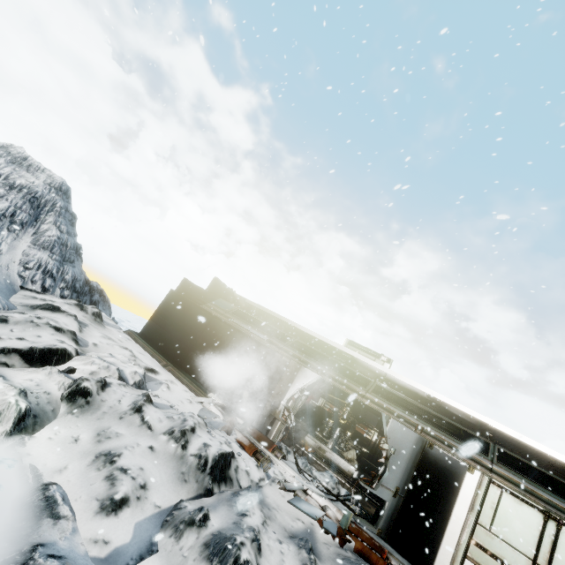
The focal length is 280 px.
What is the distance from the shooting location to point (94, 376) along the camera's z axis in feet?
24.1

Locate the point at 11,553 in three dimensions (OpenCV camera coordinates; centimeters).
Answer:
(-336, 336, 351)

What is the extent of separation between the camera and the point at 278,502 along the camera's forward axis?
6812 millimetres

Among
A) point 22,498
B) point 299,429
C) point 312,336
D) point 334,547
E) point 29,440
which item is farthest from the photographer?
point 299,429

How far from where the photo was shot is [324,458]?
551 inches

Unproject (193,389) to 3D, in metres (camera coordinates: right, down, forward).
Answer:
(-3.36, 4.07, 10.71)

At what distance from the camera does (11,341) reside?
7113 millimetres

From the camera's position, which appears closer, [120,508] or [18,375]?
[120,508]

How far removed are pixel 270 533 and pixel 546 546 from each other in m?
6.21

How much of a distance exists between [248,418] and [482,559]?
6795mm

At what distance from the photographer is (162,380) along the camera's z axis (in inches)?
399

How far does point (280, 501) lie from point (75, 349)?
689 cm

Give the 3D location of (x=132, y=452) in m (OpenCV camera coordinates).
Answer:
(-3.00, 3.41, 5.67)

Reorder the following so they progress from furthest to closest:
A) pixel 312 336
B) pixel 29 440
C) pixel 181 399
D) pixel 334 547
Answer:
pixel 312 336, pixel 181 399, pixel 334 547, pixel 29 440

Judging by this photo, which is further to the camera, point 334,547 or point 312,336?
point 312,336

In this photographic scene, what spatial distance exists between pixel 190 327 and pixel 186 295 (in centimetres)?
228

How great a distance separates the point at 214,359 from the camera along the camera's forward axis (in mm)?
11844

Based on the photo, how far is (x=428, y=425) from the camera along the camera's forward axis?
8.54 meters

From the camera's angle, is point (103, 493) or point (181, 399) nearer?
point (103, 493)

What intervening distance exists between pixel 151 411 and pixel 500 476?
29.6 feet

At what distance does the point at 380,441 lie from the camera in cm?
1533

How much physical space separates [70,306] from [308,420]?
14.8 meters

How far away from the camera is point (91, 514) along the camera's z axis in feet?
14.4
